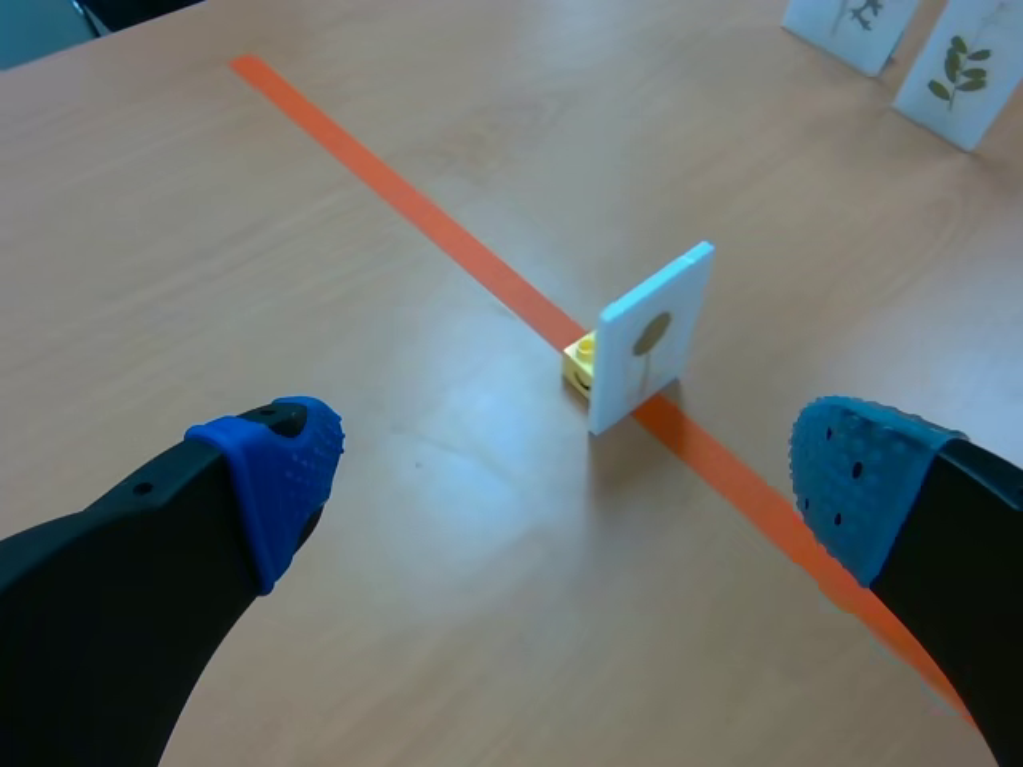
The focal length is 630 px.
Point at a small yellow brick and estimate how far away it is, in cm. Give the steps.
Position in the image: (577, 358)
Edges: (579, 339), (579, 392)
Apparent size = 392 − 339 = 53 px
Physical size ≈ 2.4 cm
Distance = focal length × physical size ÷ apparent size = 630 × 2.4 ÷ 53 = 28.5 cm
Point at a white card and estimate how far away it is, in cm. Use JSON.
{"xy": [964, 79], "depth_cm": 37.5}
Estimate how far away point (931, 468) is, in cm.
8.3
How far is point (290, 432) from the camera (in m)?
0.10
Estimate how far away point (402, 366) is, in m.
0.30
